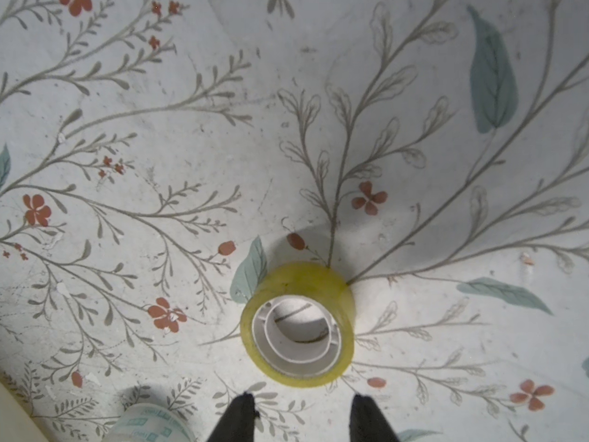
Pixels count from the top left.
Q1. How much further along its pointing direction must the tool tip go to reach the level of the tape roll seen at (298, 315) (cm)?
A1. 4.8

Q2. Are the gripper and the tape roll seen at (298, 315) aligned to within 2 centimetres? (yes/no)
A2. yes

